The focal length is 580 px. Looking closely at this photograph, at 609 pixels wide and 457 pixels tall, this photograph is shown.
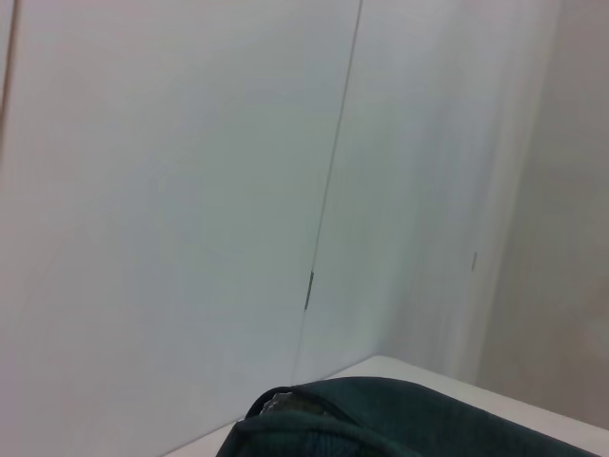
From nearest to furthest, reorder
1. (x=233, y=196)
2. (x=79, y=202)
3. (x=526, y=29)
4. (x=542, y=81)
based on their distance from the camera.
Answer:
(x=79, y=202)
(x=233, y=196)
(x=526, y=29)
(x=542, y=81)

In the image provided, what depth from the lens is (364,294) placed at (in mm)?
759

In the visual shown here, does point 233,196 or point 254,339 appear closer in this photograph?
point 233,196

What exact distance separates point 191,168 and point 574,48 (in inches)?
52.47

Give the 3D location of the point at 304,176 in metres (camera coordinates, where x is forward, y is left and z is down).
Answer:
(0.564, -0.006, -0.053)

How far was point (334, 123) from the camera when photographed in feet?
1.945

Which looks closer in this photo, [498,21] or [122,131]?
[122,131]

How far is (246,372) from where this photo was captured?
0.550 m

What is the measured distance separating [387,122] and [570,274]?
96.8 cm

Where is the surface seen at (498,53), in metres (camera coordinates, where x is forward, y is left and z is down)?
(1.047, -0.358, -0.318)

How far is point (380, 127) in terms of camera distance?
0.688m

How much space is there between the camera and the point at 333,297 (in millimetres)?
681

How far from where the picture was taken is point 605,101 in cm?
141.2

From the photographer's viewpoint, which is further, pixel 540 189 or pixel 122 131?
pixel 540 189

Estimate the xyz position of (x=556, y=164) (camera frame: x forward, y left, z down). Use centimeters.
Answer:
(146.5, -64.5, -16.8)

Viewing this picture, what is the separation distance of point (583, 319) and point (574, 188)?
12.77 inches

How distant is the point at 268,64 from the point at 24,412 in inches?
12.20

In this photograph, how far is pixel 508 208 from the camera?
1.430m

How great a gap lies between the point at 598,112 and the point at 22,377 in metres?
1.447

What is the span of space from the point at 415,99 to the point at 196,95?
16.70 inches

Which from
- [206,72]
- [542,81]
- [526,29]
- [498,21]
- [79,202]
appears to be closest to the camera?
[79,202]

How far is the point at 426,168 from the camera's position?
33.65 inches

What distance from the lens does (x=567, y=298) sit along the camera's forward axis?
1454 millimetres
